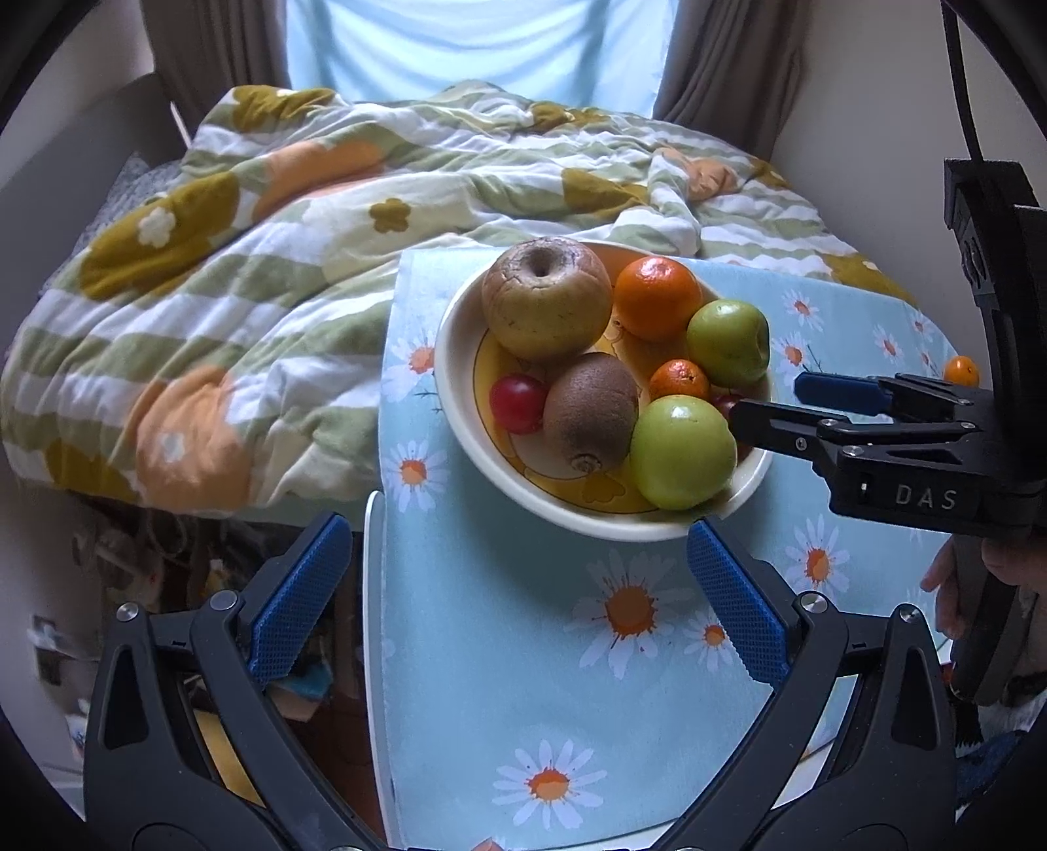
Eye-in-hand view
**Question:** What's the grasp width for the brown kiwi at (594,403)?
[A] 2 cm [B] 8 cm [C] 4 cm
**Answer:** C

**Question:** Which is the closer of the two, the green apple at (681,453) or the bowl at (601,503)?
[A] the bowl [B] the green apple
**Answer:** B

